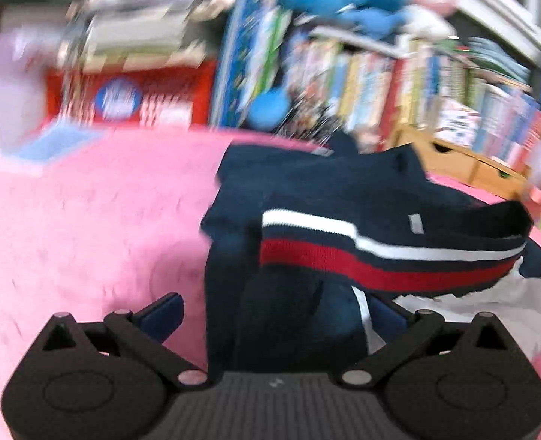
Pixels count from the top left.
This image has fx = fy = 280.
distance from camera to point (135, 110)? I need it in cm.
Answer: Around 44.6cm.
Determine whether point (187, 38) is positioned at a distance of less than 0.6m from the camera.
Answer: Yes.
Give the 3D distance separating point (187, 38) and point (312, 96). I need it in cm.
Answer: 25.6cm
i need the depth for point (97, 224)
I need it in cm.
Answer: Its depth is about 21.7cm.
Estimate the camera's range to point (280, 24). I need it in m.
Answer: That's 0.410m.
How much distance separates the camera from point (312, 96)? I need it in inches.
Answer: Approximately 19.6in.
